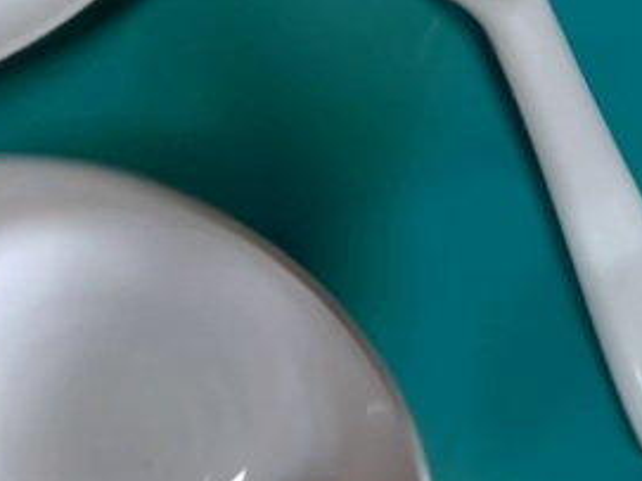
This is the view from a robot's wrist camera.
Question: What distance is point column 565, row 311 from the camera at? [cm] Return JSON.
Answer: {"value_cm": 16.1}

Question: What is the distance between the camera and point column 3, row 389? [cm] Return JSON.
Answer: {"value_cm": 15.7}

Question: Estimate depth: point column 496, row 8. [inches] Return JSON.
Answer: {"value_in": 5.6}

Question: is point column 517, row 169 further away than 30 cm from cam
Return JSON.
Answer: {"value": false}

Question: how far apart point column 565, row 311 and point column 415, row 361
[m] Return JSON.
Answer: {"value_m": 0.033}

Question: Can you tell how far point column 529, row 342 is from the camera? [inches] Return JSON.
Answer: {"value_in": 6.4}

